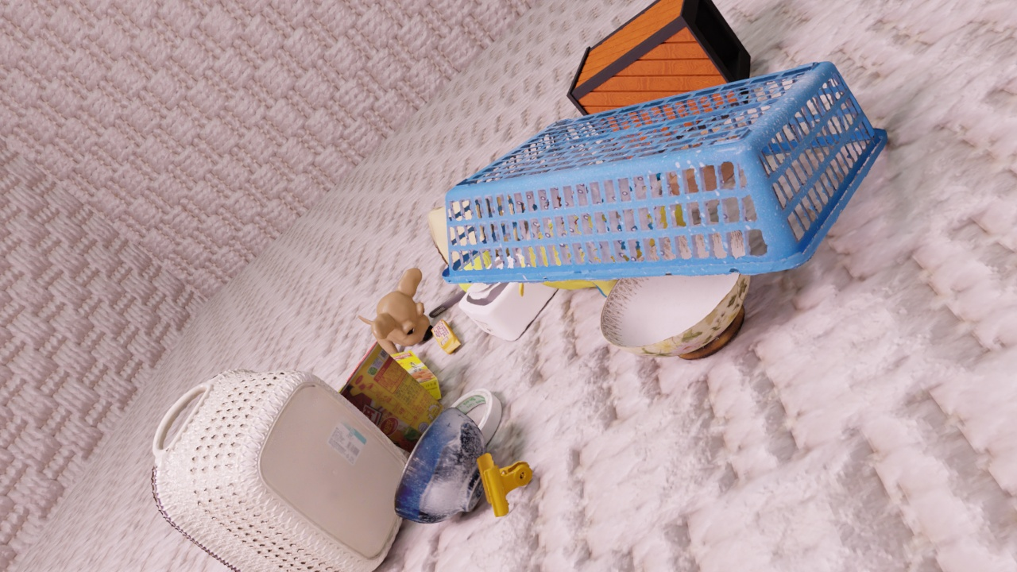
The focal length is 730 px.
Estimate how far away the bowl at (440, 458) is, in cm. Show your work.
Opposite edges: (443, 410), (443, 521)
Actual size: about 10.4 cm
Apparent size = 521 - 410 = 111 px
Distance from the camera = focal length * actual size / apparent size = 730 * 10.4 / 111 = 68.4 cm
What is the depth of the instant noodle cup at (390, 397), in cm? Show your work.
Opposite edges: (356, 366), (425, 430)
Actual size: about 10.9 cm
Apparent size = sqrt((425 - 356)^2 + (430 - 366)^2) = 94 px
Distance from the camera = focal length * actual size / apparent size = 730 * 10.9 / 94 = 84.6 cm
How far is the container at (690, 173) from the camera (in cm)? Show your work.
Opposite edges: (449, 246), (884, 148)
Actual size: about 41.0 cm
Apparent size = sqrt((884 - 449)^2 + (246 - 148)^2) = 446 px
Distance from the camera = focal length * actual size / apparent size = 730 * 41.0 / 446 = 67.1 cm
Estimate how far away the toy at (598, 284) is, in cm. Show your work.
Opposite edges: (522, 295), (681, 206)
Actual size: about 19.7 cm
Apparent size = sqrt((681 - 522)^2 + (295 - 206)^2) = 182 px
Distance from the camera = focal length * actual size / apparent size = 730 * 19.7 / 182 = 79.0 cm
